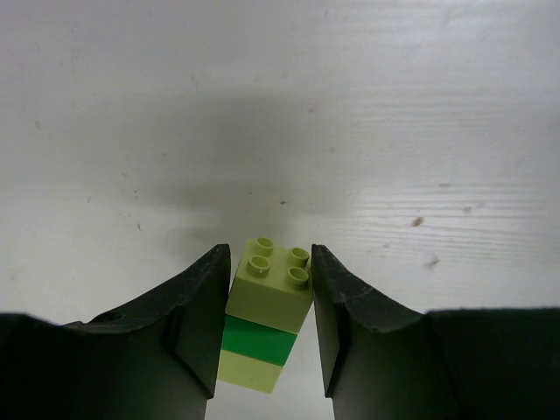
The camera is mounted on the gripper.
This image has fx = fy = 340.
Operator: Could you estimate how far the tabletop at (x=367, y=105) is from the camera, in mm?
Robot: 158mm.
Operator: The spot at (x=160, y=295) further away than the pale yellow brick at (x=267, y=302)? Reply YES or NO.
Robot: NO.
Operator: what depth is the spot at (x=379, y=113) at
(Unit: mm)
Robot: 158mm.
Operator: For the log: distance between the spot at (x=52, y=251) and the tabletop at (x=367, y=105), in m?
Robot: 0.202m.
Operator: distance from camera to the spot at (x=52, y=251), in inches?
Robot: 8.3in.
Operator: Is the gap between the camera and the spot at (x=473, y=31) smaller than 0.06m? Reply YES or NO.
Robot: NO.
